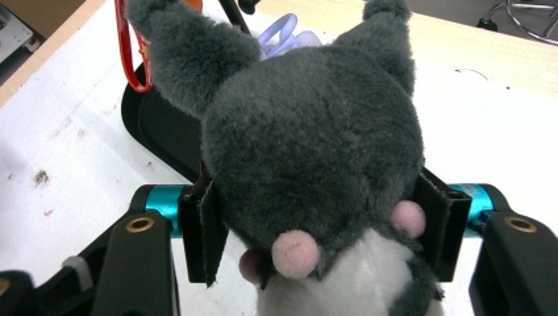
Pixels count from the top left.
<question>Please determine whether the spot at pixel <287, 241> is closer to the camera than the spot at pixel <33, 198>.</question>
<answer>Yes.</answer>
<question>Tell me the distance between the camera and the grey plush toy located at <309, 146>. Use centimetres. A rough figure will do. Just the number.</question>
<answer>6</answer>
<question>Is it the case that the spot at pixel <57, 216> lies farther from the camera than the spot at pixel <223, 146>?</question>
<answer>Yes.</answer>
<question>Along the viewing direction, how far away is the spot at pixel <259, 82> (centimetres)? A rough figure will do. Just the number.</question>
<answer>7</answer>
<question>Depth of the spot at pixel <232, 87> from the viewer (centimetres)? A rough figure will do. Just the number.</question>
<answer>7</answer>
